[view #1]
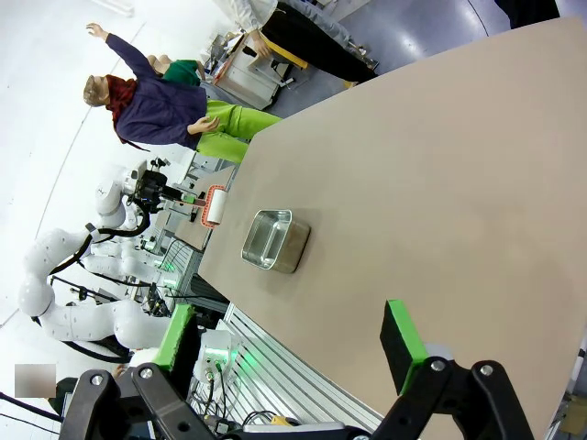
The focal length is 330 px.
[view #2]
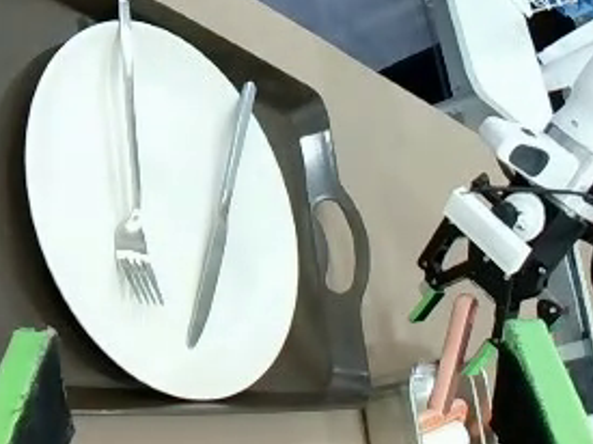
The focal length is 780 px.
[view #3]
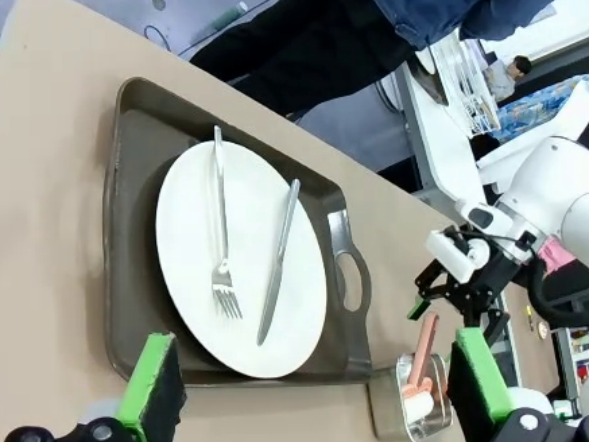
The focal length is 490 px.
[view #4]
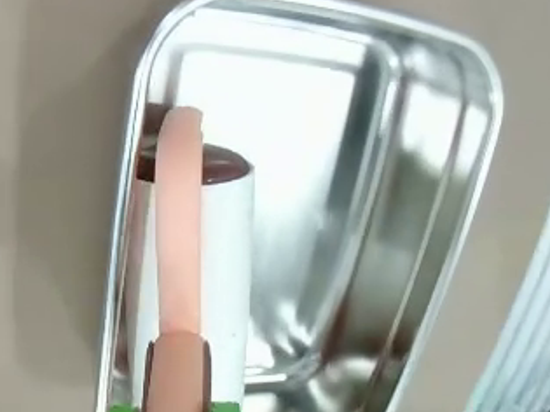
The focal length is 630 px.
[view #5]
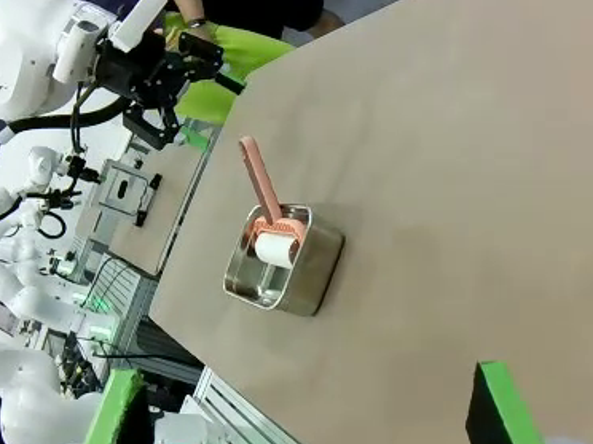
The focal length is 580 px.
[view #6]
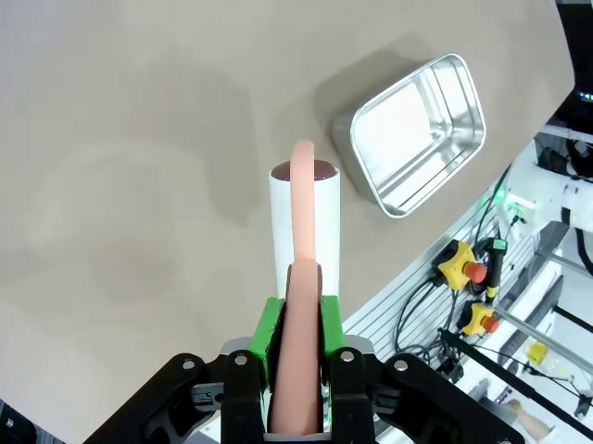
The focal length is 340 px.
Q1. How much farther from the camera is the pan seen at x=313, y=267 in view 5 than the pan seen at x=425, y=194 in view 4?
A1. 39.9 centimetres.

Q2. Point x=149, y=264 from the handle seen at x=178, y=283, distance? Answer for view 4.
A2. Roughly 3.4 centimetres.

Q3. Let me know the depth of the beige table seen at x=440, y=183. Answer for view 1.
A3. Roughly 43.9 centimetres.

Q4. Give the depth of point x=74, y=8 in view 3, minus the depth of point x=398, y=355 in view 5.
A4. -8.4 centimetres.

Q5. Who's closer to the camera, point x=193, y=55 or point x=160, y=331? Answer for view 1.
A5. Point x=160, y=331.

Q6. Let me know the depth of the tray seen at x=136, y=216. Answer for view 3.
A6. Roughly 42.3 centimetres.

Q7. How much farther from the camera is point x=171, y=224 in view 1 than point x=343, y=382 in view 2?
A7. 283.5 centimetres.

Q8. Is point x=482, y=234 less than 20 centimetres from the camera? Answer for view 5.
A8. No.

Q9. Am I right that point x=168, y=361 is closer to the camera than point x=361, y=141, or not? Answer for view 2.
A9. Yes.

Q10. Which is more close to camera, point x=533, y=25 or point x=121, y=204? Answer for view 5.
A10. Point x=533, y=25.

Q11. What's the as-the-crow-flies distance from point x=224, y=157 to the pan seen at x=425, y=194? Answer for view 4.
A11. Roughly 8.2 centimetres.

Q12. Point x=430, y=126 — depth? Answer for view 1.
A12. Roughly 49.6 centimetres.

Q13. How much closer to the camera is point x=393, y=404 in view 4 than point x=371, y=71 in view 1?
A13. 211.8 centimetres.

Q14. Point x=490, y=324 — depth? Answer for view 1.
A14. Roughly 30.4 centimetres.

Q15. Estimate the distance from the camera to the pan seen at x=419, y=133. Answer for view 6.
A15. Roughly 38.1 centimetres.

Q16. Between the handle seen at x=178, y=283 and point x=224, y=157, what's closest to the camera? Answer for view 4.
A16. The handle seen at x=178, y=283.

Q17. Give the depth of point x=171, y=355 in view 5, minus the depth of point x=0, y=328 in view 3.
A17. 177.7 centimetres.

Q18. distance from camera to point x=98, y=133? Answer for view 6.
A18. Roughly 24.8 centimetres.

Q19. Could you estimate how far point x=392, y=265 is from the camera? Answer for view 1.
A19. Roughly 45.9 centimetres.

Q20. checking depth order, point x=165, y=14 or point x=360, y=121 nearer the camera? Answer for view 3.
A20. Point x=165, y=14.

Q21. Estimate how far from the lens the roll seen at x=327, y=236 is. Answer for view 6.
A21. Roughly 19.5 centimetres.

